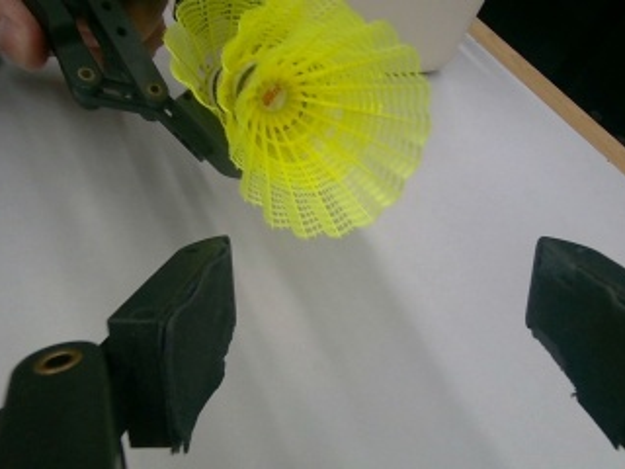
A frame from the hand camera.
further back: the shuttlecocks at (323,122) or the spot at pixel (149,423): The shuttlecocks at (323,122).
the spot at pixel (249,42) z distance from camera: 14 centimeters.
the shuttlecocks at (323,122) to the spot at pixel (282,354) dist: 11 centimeters.
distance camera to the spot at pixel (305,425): 18 centimeters.
